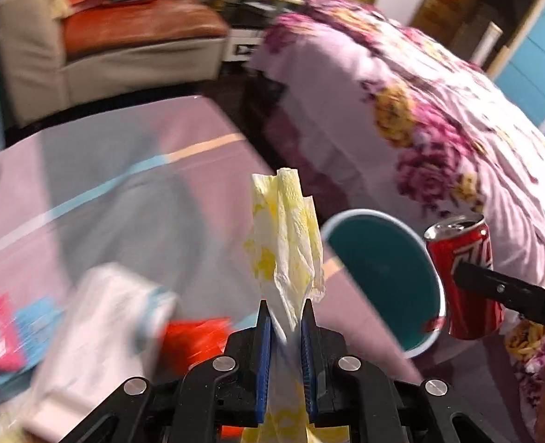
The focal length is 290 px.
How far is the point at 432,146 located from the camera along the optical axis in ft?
1.46

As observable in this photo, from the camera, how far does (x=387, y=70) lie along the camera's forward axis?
535 mm

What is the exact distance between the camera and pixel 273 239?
11.7 cm

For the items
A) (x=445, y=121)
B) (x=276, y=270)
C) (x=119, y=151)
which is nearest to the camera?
(x=276, y=270)

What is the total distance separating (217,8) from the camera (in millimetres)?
1271

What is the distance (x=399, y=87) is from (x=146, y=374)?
609 mm

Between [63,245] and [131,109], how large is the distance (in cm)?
22.9

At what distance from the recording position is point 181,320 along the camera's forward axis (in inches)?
8.76

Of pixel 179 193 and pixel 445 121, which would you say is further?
pixel 445 121

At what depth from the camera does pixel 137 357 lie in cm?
16.3

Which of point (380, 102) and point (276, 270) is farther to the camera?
point (380, 102)

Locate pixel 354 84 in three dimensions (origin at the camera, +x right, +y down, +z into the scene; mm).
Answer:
(168, -289, 533)

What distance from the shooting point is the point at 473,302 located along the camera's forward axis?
16.9 cm

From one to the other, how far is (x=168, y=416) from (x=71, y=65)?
111.6cm

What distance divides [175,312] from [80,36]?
105.6 cm

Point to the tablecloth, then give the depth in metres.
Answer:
(115, 216), 0.259 metres

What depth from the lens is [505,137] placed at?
0.61 meters

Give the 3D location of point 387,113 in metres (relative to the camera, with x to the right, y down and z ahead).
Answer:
(0.221, -0.215, 0.497)

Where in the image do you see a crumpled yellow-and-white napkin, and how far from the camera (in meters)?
(286, 234), 0.118 meters
